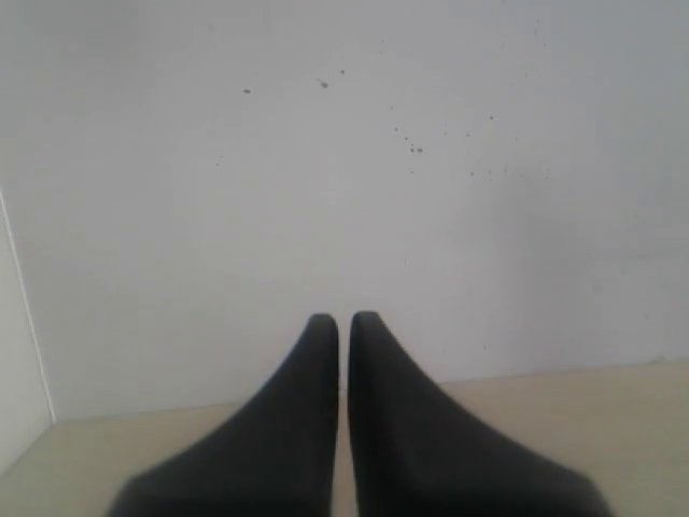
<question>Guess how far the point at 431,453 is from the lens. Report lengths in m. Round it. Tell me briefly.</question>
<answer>I'd estimate 0.06m.</answer>
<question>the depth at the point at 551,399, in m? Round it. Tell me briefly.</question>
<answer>Maybe 0.64m.</answer>
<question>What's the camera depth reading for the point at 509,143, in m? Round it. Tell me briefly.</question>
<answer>Estimated at 0.62m.</answer>
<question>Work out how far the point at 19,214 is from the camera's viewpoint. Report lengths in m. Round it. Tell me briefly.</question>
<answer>It's about 0.62m away.</answer>
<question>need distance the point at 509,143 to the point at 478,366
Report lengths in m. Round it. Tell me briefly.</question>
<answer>0.29m</answer>
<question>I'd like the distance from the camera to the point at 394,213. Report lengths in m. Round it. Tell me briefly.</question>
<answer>Roughly 0.63m.</answer>
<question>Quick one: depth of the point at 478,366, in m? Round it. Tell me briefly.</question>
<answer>I'd estimate 0.69m.</answer>
